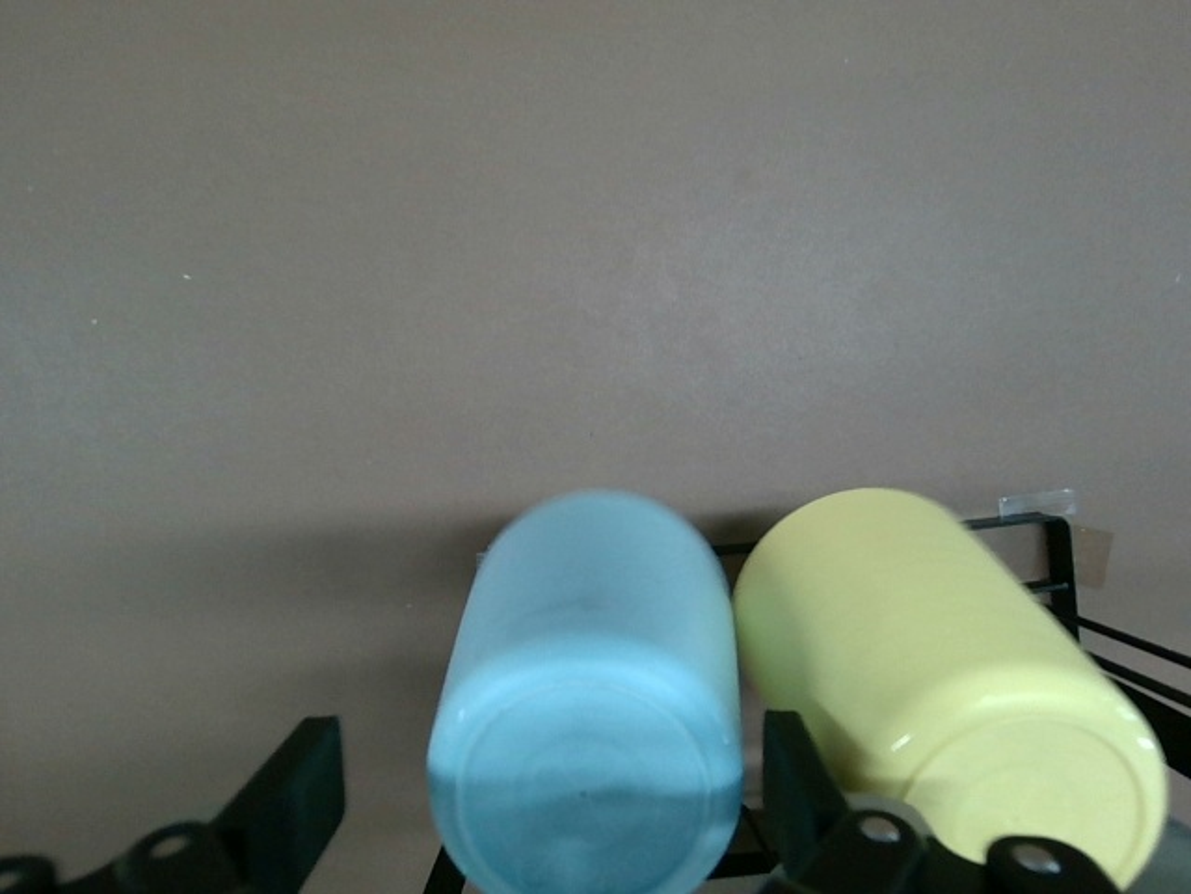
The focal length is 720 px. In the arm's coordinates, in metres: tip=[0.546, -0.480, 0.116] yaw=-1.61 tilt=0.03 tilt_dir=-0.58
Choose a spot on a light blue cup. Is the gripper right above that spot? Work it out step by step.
Light blue cup: at (587, 716)
Spot straight below the gripper: (556, 728)
Error right in the image: about 0.007 m
Error up in the image: about 0.016 m
Image right, in the arm's axes = (cos(yaw), sin(yaw)) = (cos(-1.61), sin(-1.61)) = (-0.039, -0.999)
Image up, in the arm's axes = (-sin(yaw), cos(yaw)) = (0.999, -0.039)
Move = error right * image right + error up * image up = 0.007 * (-0.039, -0.999) + 0.016 * (0.999, -0.039) = (0.016, -0.008) m
New position = tip + move = (0.546, -0.480) + (0.016, -0.008) = (0.562, -0.488) m
Distance to move = sqrt(0.016^2 + (-0.008)^2) = 0.018 m
Lined up (within 0.02 m)? 0.018 < 0.02, so yes
